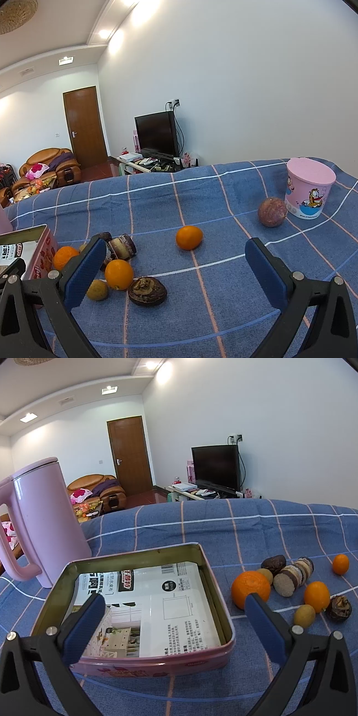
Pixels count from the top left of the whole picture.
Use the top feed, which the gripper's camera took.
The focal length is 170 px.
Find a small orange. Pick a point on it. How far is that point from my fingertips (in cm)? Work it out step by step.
Where the fingertips would meet: pixel (176, 236), depth ~ 12.9 cm
Small orange: pixel (188, 237), depth ~ 22.3 cm
Forward = object depth - fingertip depth = 22.3 - 12.9 = 9.4 cm
Right of the fingertips ~ 1.8 cm
Down from the fingertips ~ 2.8 cm
Distance = sqrt(forward**2 + right**2 + down**2) = sqrt(9.4**2 + 1.8**2 + 2.8**2) = 10.0 cm
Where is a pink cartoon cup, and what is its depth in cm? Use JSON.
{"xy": [309, 191], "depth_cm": 21.1}
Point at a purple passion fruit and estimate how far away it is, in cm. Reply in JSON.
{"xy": [272, 211], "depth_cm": 22.6}
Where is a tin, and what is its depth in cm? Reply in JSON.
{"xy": [41, 245], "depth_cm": 19.6}
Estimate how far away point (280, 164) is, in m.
0.333
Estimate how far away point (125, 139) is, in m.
2.906
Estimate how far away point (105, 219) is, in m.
0.298
